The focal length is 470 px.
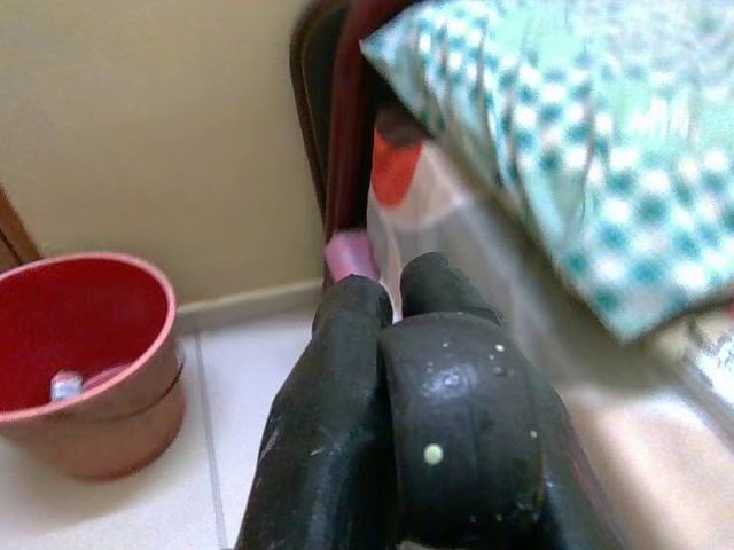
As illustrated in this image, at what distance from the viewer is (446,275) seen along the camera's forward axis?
96mm

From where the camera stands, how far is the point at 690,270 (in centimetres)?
25.9

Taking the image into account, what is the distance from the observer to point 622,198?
0.283 metres

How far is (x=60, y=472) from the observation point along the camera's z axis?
29.85 inches

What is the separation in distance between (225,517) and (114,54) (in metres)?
0.676

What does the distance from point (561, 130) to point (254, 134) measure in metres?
0.483

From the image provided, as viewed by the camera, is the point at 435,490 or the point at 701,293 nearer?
the point at 435,490

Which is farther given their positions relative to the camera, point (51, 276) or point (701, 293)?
point (51, 276)

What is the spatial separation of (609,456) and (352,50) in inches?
17.99

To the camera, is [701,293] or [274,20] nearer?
[701,293]

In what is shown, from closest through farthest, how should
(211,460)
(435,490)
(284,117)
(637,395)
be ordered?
(435,490)
(637,395)
(284,117)
(211,460)

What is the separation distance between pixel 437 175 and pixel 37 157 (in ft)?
1.792

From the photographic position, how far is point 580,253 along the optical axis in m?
0.282

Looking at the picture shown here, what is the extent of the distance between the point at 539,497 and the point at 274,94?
0.666 meters

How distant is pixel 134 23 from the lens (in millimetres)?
546

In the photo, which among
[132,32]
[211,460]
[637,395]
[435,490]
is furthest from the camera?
[211,460]

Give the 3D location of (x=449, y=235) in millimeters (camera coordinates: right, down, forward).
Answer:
(75, -33, 439)

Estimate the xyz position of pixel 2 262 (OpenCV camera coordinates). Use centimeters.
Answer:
(-56.5, -1.2, 71.5)

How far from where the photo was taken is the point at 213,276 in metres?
0.858

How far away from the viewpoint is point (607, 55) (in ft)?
1.174

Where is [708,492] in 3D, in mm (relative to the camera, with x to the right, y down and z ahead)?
(196, 129, 271)

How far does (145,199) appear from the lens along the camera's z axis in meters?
0.717

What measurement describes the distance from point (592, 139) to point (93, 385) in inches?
33.80
